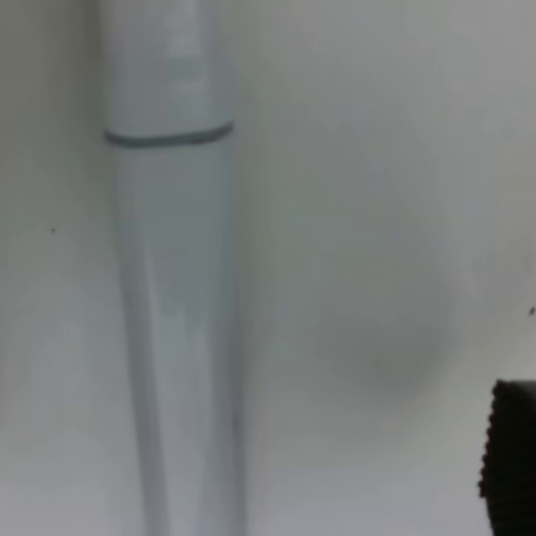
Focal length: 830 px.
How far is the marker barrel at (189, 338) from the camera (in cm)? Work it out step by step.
Actual size: about 1.5 cm
Edges: (129, 340), (236, 337)
Apparent size = sqrt((236 - 129)^2 + (340 - 337)^2) = 107 px
Depth = focal length * actual size / apparent size = 830 * 1.5 / 107 = 11.6 cm
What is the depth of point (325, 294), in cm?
11.4
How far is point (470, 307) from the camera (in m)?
0.118
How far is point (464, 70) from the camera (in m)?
0.103
